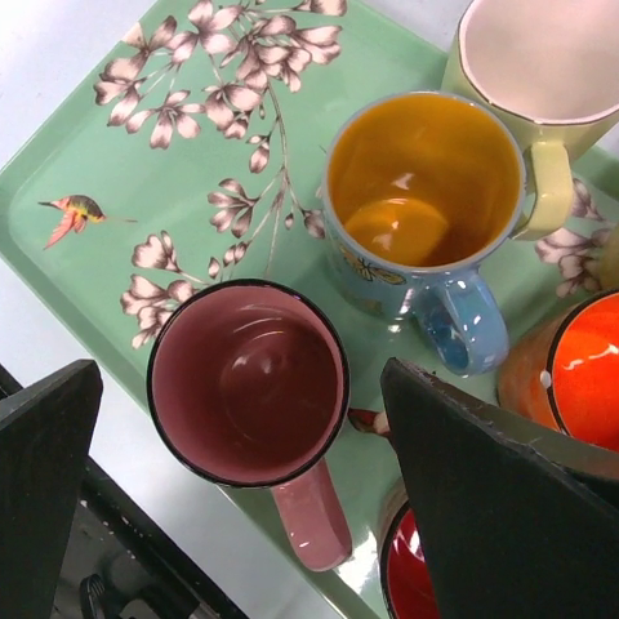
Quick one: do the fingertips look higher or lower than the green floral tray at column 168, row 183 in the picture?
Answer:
lower
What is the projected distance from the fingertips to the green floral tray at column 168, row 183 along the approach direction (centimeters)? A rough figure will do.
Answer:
22 centimeters
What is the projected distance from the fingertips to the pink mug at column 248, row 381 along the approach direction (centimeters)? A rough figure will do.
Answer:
9 centimeters
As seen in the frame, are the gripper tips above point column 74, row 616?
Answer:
yes
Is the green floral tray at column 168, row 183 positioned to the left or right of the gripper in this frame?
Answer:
left
